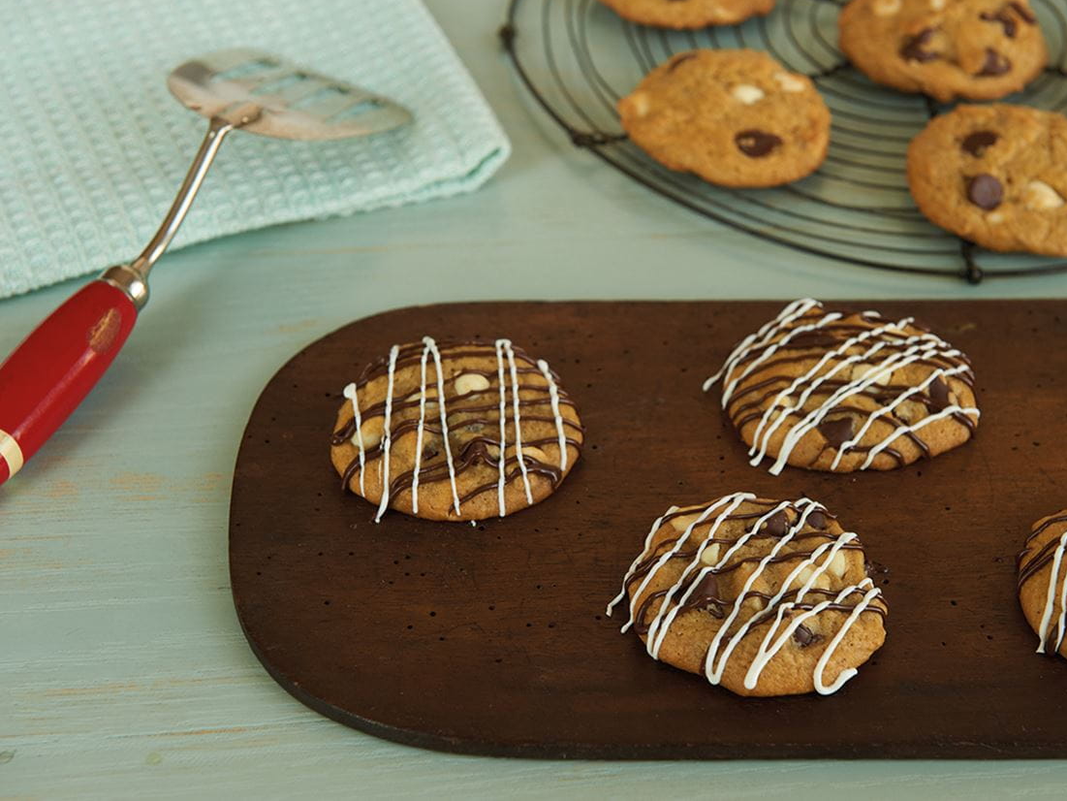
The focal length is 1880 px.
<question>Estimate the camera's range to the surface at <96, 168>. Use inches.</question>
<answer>The surface at <96, 168> sits 24.0 inches from the camera.</answer>
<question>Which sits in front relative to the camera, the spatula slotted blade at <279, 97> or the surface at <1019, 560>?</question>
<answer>When the spatula slotted blade at <279, 97> and the surface at <1019, 560> are compared by distance to the camera, the closer is the surface at <1019, 560>.</answer>
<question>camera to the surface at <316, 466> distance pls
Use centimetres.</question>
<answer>From the viewpoint of this photo, the surface at <316, 466> is 52.5 centimetres away.</answer>
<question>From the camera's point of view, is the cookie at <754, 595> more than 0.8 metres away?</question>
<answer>No.</answer>
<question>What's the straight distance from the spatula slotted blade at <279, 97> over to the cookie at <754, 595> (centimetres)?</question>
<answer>The vector from the spatula slotted blade at <279, 97> to the cookie at <754, 595> has a length of 24.2 centimetres.</answer>
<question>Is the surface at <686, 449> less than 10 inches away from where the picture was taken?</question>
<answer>No.</answer>
